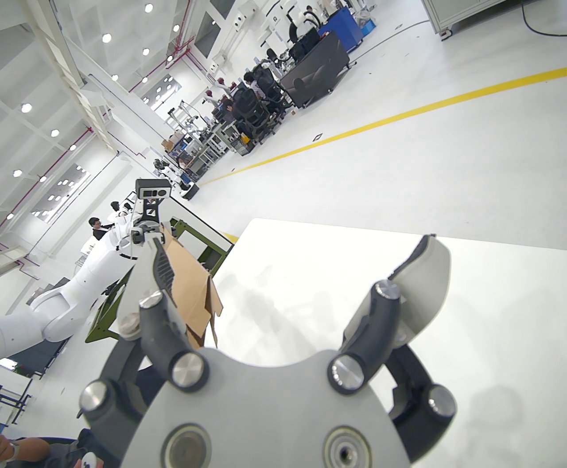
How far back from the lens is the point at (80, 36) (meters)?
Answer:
3.741 m.
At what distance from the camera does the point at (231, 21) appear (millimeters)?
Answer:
Around 5461 mm.
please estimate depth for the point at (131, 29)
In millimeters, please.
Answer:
Approximately 4660 mm.
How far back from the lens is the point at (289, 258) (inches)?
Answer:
It's roughly 22.7 in from the lens.
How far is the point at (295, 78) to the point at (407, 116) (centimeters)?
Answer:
About 190.3 cm apart.
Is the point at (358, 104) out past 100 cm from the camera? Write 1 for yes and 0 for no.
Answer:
1
